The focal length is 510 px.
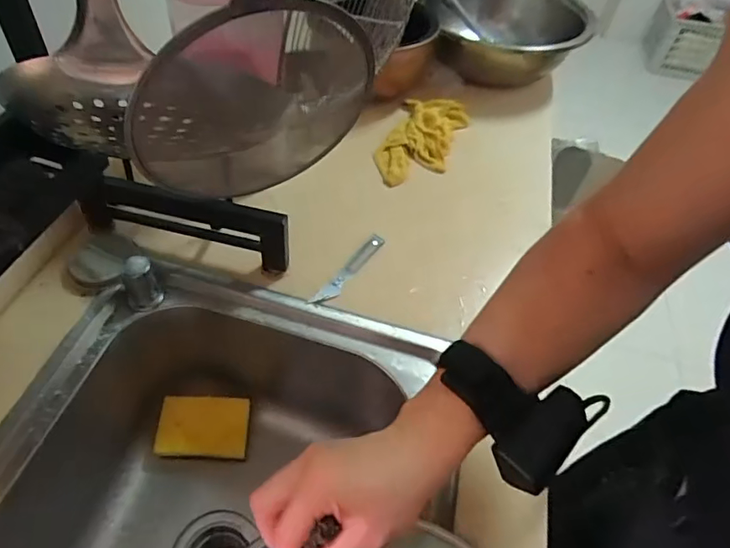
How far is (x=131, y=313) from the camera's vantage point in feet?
1.84

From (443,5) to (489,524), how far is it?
2.741ft

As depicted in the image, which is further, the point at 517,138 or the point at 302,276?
the point at 517,138

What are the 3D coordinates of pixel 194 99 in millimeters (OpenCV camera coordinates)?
(-86, -88, 239)

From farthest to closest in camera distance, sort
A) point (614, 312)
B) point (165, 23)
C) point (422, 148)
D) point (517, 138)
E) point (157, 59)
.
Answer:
1. point (517, 138)
2. point (422, 148)
3. point (165, 23)
4. point (614, 312)
5. point (157, 59)

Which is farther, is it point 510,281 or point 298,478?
point 510,281

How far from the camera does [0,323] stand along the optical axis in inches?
19.85

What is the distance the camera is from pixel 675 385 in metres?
0.49

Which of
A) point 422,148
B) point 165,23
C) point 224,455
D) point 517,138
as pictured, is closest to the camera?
point 165,23

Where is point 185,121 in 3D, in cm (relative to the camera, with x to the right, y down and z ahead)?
(-9.4, -7.9, 24.9)

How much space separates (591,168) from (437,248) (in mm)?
410

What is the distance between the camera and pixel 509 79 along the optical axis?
2.965ft

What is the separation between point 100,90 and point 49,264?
421 mm

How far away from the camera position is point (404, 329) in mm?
568

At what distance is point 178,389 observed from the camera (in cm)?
68.0

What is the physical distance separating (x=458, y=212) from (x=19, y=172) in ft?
1.73

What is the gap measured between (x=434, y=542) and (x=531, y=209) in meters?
0.47

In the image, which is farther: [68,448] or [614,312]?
[68,448]

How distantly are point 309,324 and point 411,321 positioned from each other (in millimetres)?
112

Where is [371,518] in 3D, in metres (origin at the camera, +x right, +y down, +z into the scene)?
(0.002, 0.156, 0.342)

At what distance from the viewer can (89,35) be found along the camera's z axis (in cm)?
20.5

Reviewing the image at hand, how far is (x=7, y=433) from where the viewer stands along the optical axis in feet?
1.49

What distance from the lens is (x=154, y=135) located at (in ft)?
0.80
